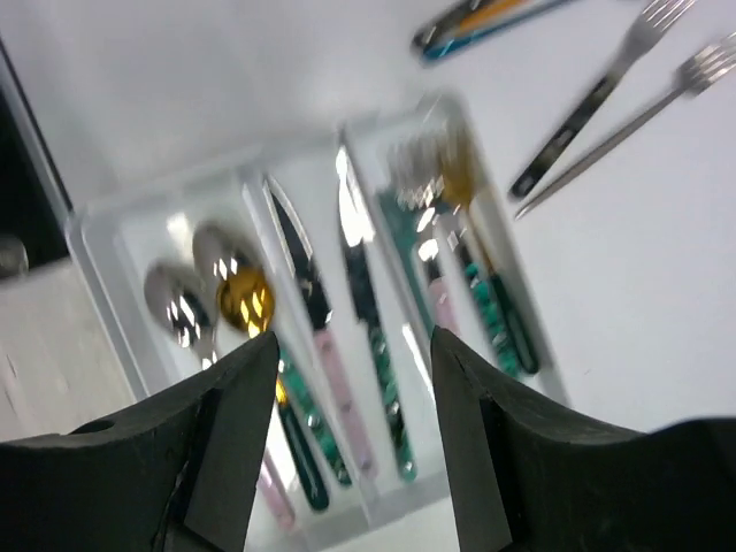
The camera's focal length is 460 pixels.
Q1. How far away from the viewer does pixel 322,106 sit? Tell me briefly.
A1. Around 32.2 cm.

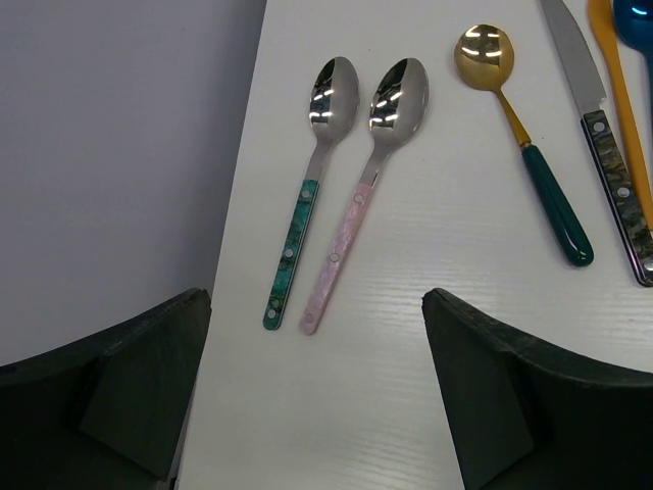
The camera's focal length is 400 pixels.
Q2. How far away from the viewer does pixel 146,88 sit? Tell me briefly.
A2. Around 32.1 cm.

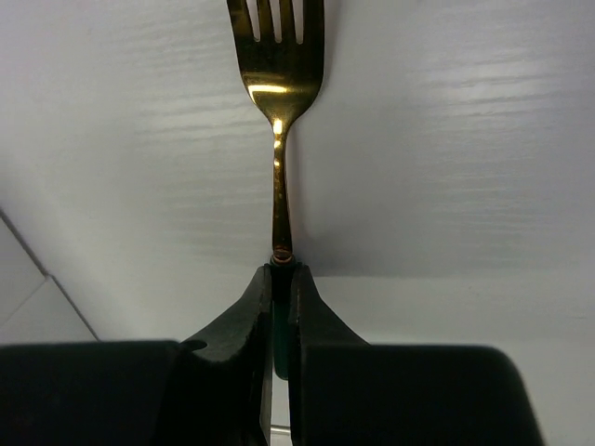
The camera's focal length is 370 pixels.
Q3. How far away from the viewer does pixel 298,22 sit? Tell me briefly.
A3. Around 9.4 cm.

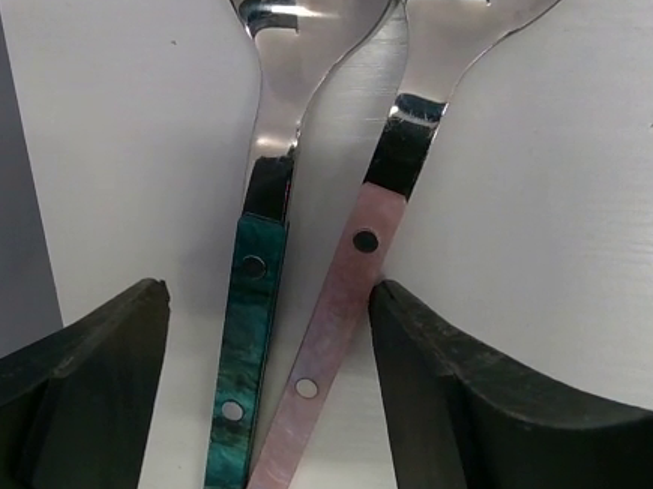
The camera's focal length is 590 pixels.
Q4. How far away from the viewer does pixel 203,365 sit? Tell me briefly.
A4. Around 17.4 cm.

